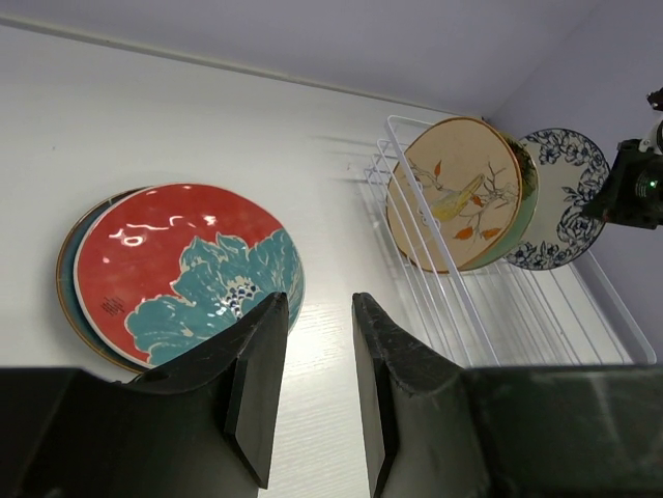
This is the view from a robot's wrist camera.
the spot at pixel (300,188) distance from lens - 0.57 m
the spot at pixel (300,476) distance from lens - 0.37 m
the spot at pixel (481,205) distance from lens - 0.48 m
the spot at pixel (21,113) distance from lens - 0.43 m
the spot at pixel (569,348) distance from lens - 0.66 m
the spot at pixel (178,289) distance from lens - 0.39 m
